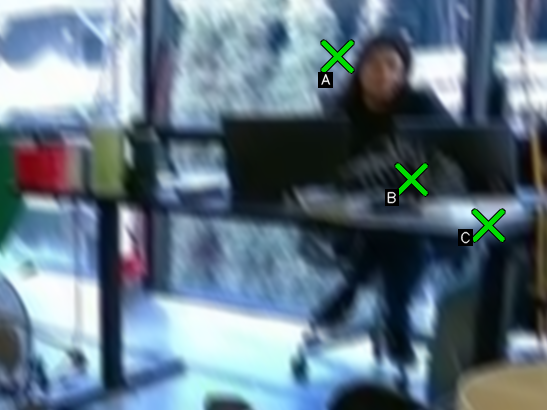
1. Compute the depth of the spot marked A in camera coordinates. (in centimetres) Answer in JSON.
{"estimate_cm": 382}
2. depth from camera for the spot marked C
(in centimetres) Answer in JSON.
{"estimate_cm": 213}
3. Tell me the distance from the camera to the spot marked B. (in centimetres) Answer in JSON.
{"estimate_cm": 241}
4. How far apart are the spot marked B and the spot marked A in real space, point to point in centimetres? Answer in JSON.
{"estimate_cm": 151}
